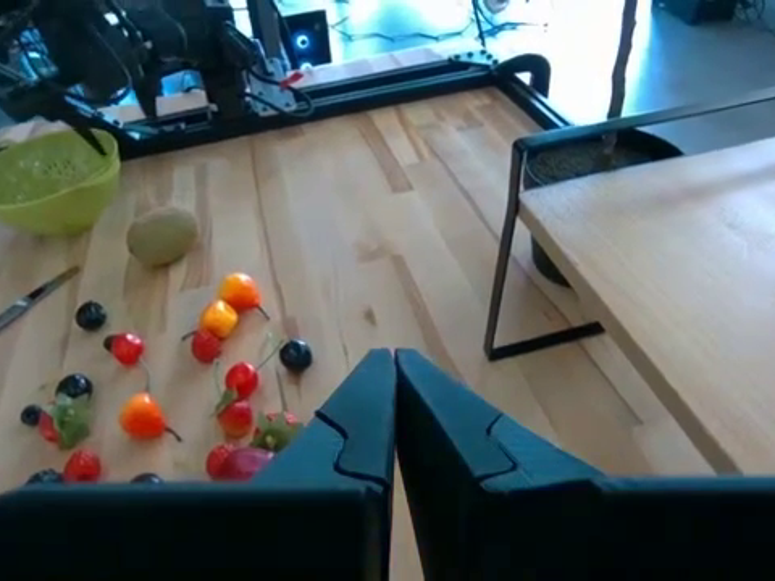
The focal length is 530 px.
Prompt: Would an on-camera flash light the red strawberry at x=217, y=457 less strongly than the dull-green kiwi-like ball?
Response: No.

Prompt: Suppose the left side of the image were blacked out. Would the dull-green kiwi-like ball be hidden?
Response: Yes.

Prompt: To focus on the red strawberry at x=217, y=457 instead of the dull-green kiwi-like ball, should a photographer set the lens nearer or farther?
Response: Nearer.

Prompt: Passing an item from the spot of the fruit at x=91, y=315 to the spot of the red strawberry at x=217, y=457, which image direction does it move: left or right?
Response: Right.

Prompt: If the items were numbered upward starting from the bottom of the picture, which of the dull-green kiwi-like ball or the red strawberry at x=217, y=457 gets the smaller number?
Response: The red strawberry.

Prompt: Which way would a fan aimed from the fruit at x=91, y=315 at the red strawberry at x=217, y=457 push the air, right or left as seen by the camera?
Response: Right.

